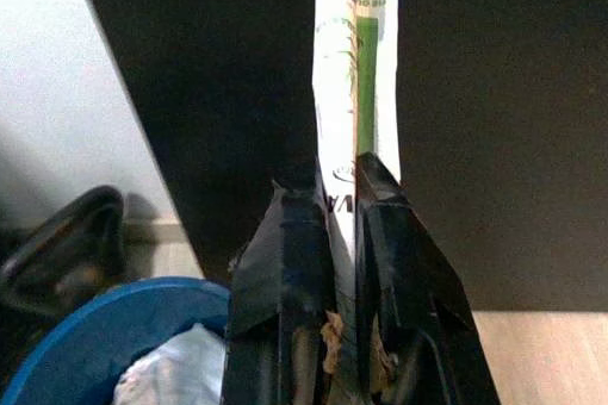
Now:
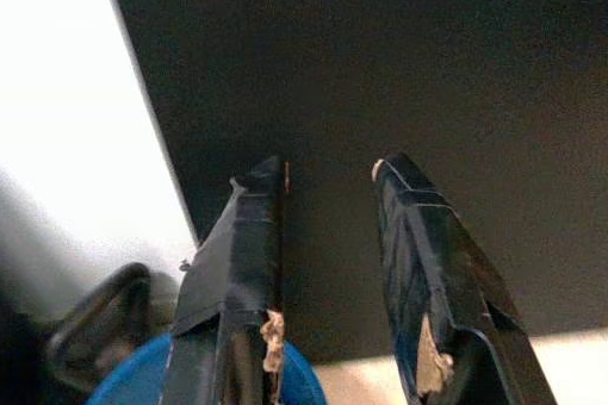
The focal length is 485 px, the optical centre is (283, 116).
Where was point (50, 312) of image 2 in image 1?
[19, 217]
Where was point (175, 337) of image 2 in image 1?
on the gripper
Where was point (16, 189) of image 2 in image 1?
out of view
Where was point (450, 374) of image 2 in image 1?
on the gripper
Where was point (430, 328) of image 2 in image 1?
on the gripper
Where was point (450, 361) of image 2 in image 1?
on the gripper
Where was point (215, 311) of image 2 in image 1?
on the gripper
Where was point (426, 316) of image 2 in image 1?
on the gripper
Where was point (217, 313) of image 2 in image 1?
on the gripper
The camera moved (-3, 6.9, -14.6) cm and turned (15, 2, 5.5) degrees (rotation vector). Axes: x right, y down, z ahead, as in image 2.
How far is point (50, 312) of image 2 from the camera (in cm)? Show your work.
In image 1: (19, 217)
Lens distortion: small
With the camera's turn undone = (19, 217) rotated by (-15, -2, -5.5) degrees = (-14, 395)
Shift in y = 395 - 312 = 83 px
Pixels from centre = 395 - 116 = 279 px
Depth = (focal length × move down - pixels from centre × move ahead) / shift = (485 × 6.9 - 279 × (-14.6)) / 83 = (3346.5 - (-4073.4)) / 83 = 7419.9 / 83 = 89.4 cm
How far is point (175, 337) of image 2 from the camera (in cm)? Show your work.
In image 1: it moves with the camera, so can't triangulate
Estimated depth ≈ 6.6 cm
